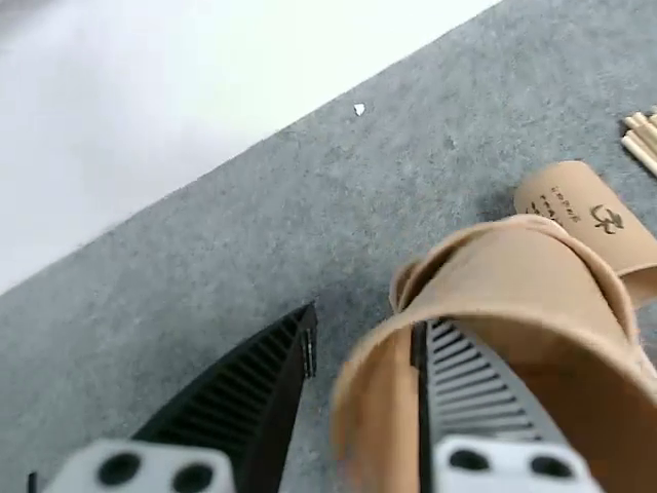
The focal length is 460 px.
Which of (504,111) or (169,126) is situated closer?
(504,111)

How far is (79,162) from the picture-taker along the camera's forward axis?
40.6 cm

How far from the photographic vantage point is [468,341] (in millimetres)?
106

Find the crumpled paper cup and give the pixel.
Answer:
(493, 278)

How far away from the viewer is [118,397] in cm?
40.0

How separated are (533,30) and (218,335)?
351mm

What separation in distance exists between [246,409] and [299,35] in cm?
35.8

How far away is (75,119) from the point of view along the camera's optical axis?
36.8cm

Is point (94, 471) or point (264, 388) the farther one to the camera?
point (264, 388)

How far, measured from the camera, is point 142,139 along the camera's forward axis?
1.346ft

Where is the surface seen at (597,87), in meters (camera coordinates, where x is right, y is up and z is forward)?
(0.194, 0.114, 0.336)

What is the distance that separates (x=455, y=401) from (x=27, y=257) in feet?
1.68

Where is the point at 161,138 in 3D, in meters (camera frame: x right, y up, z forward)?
(-0.151, 0.097, 0.418)

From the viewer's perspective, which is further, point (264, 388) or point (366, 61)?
point (366, 61)

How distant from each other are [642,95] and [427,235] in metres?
0.18

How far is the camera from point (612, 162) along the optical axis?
1.042 ft

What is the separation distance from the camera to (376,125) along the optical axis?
38.8 centimetres

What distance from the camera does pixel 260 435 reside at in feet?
0.29
